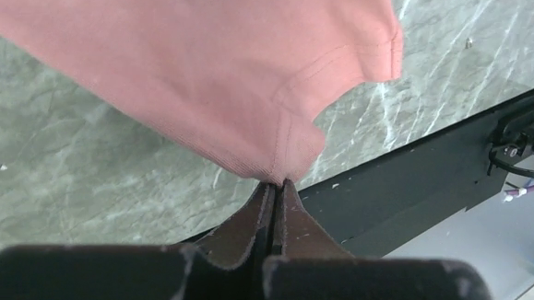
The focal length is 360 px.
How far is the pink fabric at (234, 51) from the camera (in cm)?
17.1
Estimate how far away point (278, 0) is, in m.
0.176
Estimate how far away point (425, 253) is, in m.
0.405
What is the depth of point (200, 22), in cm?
16.2
